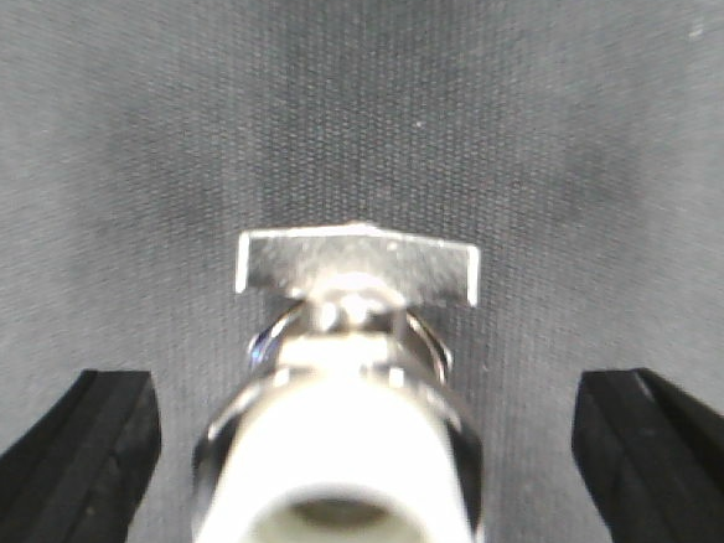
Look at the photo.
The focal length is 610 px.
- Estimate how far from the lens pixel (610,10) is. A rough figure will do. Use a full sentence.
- Relative to the camera, pixel (610,10) sits at a depth of 16 centimetres.
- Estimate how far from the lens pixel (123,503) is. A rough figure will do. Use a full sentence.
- Relative to the camera, pixel (123,503) sits at a depth of 9 centimetres.
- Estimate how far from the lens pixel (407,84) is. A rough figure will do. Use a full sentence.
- Relative to the camera, pixel (407,84) sits at a depth of 17 centimetres.
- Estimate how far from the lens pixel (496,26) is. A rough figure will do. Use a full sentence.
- Relative to the camera, pixel (496,26) sits at a depth of 16 centimetres.
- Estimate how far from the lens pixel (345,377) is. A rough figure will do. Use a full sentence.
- Relative to the camera, pixel (345,377) sits at a depth of 10 centimetres.
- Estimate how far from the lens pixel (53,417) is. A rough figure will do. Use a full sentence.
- Relative to the camera, pixel (53,417) sits at a depth of 9 centimetres.
